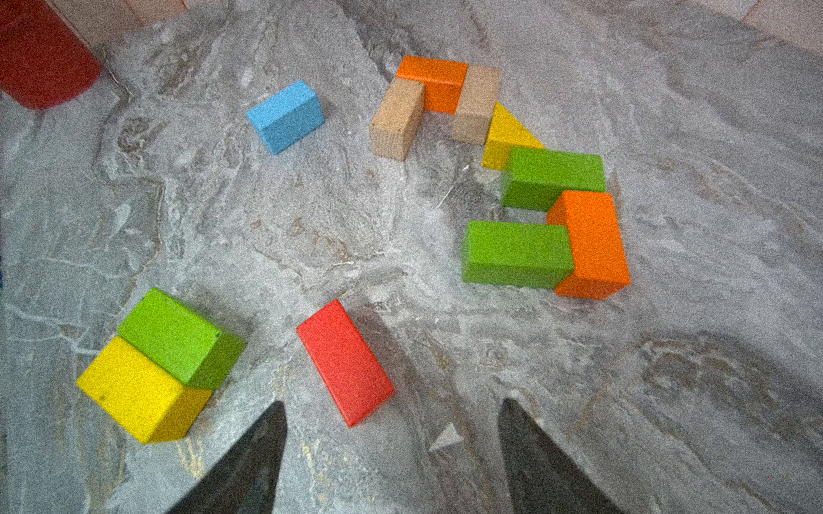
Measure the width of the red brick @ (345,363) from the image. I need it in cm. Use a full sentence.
The breadth of the red brick @ (345,363) is about 2.8 cm.

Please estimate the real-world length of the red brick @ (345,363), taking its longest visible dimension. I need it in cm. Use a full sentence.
In real life, the red brick @ (345,363) is about 5.8 cm long.

